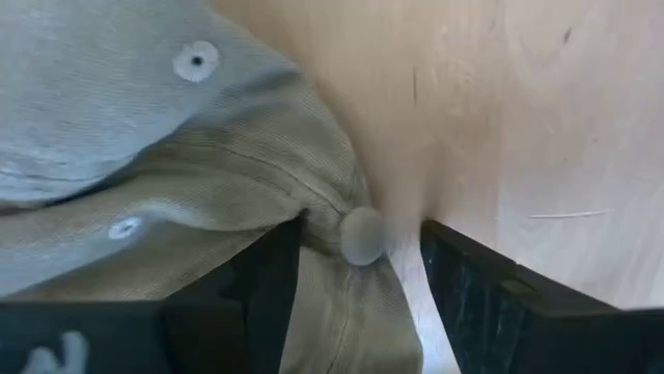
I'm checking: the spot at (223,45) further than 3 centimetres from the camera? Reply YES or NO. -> YES
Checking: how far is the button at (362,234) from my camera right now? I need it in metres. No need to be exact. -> 0.09 metres, roughly.
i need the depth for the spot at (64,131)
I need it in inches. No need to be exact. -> 3 inches from the camera.
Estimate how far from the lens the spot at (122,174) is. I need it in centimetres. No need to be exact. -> Looks like 8 centimetres.
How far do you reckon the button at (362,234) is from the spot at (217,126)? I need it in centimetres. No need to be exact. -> 5 centimetres
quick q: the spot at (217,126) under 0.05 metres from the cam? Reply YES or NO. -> NO
